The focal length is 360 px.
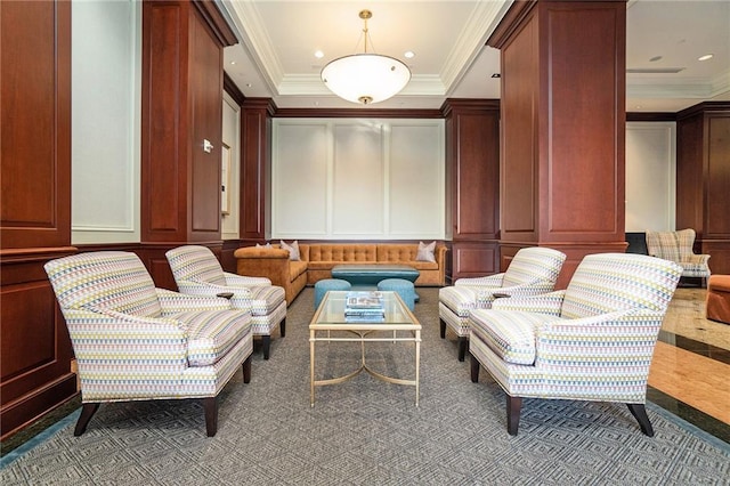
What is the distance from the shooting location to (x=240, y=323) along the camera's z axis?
2244 millimetres

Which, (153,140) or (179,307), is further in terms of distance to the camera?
(153,140)

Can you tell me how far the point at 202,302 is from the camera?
2527 mm

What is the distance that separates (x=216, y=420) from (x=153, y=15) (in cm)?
352

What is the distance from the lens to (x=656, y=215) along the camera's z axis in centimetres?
712

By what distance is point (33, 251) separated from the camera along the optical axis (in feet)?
6.25

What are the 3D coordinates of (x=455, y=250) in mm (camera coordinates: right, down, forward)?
(1655, 135, 6551)

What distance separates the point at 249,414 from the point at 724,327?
16.0 ft

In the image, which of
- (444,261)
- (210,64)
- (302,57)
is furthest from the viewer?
(444,261)

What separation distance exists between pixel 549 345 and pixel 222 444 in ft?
5.39

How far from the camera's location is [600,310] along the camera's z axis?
1.96 meters

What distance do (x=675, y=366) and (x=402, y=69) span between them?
3.72 meters

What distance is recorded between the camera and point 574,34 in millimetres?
3297

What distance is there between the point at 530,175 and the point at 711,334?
2437 millimetres

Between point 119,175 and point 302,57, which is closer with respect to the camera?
point 119,175

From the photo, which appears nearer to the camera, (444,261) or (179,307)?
(179,307)

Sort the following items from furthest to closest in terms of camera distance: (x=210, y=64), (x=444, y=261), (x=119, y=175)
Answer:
(x=444, y=261) > (x=210, y=64) > (x=119, y=175)

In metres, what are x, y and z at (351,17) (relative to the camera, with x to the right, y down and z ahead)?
(-0.16, -2.72, 4.33)

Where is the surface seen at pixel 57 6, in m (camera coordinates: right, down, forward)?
(-1.77, -1.36, 2.06)

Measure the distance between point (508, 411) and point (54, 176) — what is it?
2824mm

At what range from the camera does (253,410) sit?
6.66 feet

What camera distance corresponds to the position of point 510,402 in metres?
1.79

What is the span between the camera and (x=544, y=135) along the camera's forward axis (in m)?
3.30
